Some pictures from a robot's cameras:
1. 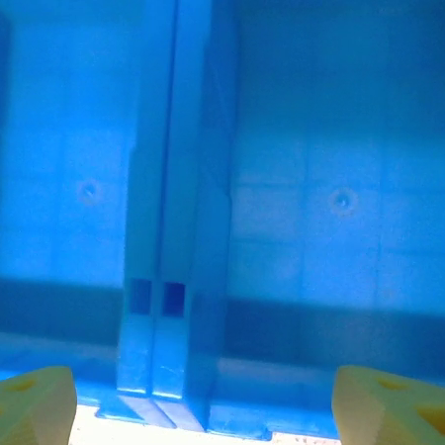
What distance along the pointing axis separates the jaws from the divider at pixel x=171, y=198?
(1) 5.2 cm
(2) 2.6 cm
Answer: 1
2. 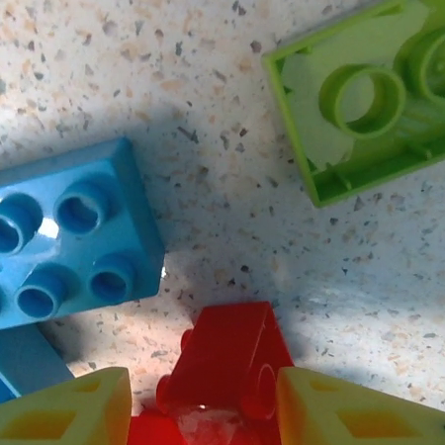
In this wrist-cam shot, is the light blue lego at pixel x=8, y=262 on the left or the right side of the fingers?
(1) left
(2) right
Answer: 1
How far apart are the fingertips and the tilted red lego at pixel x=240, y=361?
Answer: 1.5 cm.
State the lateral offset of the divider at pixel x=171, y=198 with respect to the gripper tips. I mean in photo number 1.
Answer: Left: 1.0 cm.
